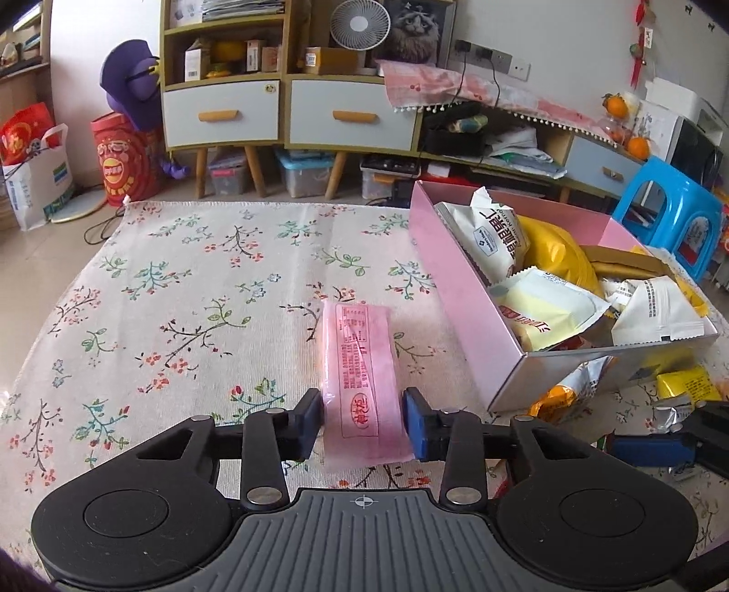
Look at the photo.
object width the pink snack packet: 0.032 metres
flowered tablecloth in frame: yes
pink box pixel: (455,292)
